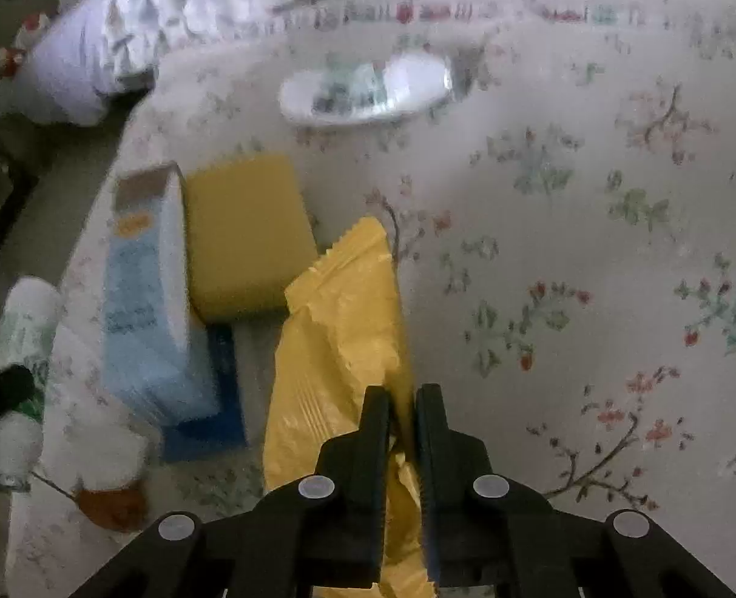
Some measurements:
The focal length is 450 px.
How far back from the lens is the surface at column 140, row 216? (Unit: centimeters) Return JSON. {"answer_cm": 18.8}
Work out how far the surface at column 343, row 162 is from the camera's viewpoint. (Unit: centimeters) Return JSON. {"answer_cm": 25.1}
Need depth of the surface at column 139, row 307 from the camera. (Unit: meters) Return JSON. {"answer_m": 0.163}
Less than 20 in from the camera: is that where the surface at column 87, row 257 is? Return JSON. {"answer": true}
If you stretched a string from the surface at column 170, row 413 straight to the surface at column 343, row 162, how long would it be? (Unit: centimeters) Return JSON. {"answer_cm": 16.4}
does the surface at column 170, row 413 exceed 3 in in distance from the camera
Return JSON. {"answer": true}
